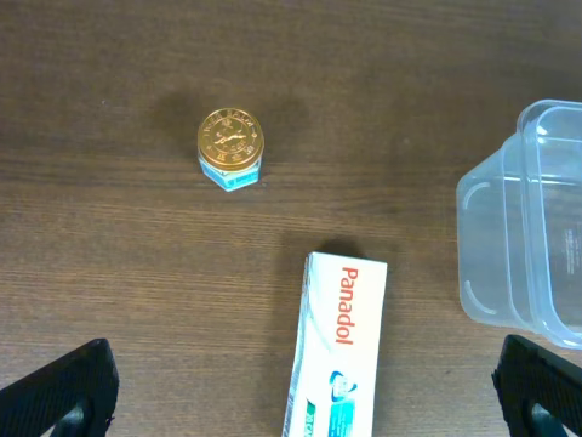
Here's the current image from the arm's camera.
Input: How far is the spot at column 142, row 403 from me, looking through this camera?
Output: 9.8 inches
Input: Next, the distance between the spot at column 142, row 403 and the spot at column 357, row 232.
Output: 7.1 inches
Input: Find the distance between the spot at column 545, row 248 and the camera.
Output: 7.5 inches
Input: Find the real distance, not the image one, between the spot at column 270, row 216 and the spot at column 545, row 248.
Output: 6.7 inches
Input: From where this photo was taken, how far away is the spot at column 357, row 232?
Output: 11.3 inches
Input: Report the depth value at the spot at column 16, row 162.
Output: 11.0 inches
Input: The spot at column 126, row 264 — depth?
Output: 10.6 inches
